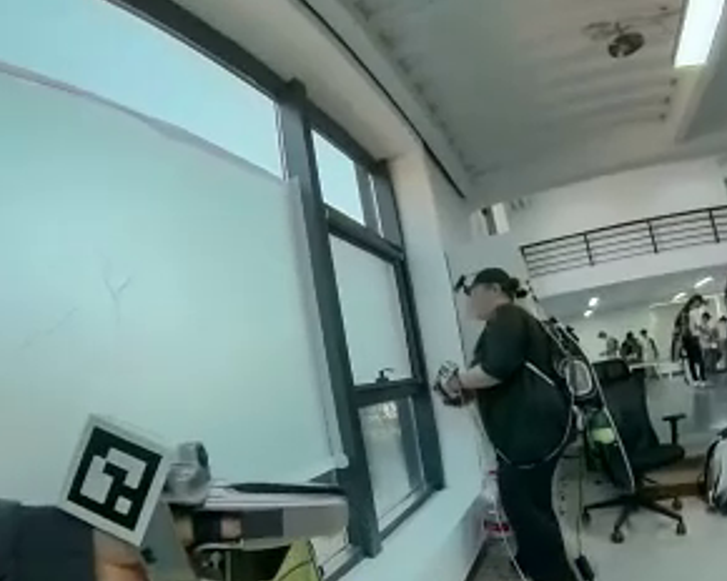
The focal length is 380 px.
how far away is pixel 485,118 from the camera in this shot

2.76 m

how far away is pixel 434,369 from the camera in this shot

2.20 m

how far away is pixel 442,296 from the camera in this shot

2.27 m

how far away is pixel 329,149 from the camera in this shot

2.27 m

